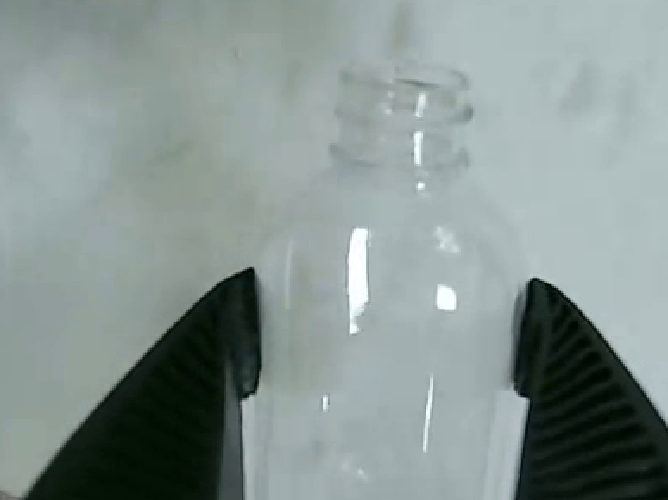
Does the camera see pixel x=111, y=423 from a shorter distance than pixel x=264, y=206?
yes
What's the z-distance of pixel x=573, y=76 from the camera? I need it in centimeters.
17.5 cm
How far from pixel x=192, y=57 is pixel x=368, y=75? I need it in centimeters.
3.8 cm
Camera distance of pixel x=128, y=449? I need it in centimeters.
9.8 cm
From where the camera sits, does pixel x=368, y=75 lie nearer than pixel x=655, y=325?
yes
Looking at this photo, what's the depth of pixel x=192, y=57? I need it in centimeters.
16.9 cm
